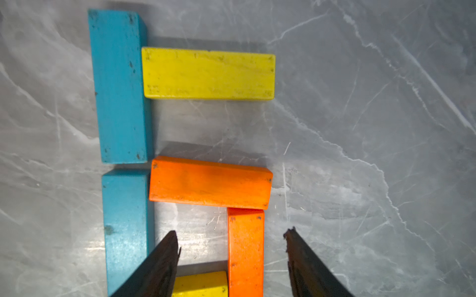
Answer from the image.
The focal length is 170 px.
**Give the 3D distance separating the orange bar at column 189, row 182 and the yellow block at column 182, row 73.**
In the real scene, the orange bar at column 189, row 182 and the yellow block at column 182, row 73 are separated by 7.1 cm, point to point.

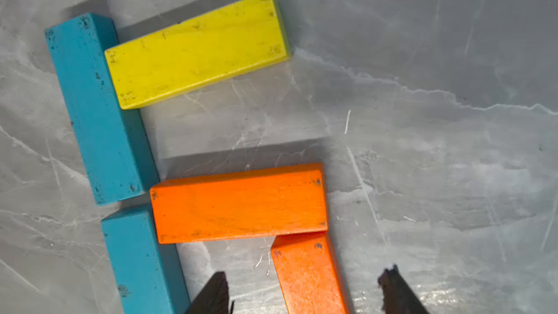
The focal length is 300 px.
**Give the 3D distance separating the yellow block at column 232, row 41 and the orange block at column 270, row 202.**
In the real scene, the yellow block at column 232, row 41 and the orange block at column 270, row 202 are separated by 7.4 cm, point to point.

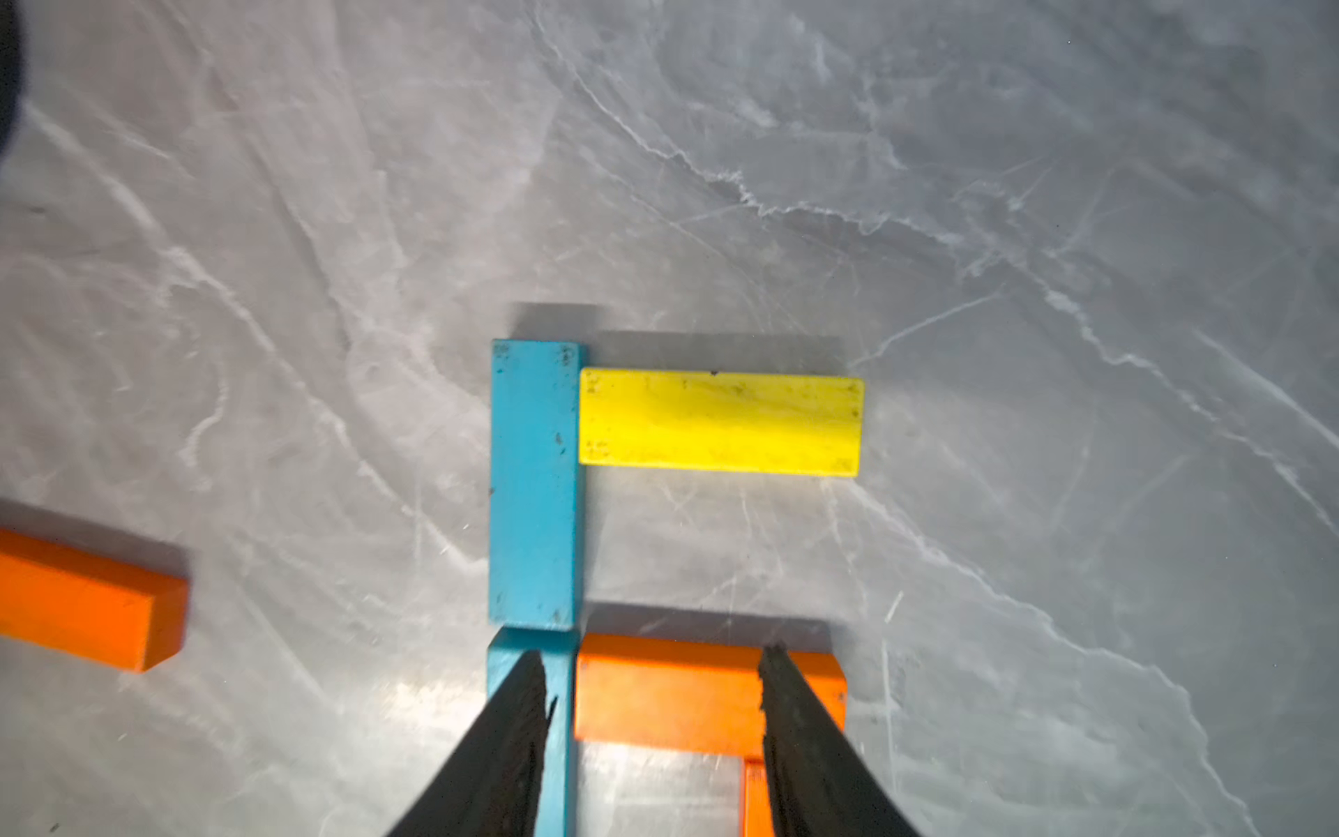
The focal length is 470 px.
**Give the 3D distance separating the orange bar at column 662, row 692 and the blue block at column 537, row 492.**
In the real scene, the orange bar at column 662, row 692 and the blue block at column 537, row 492 are separated by 7.6 cm, point to point.

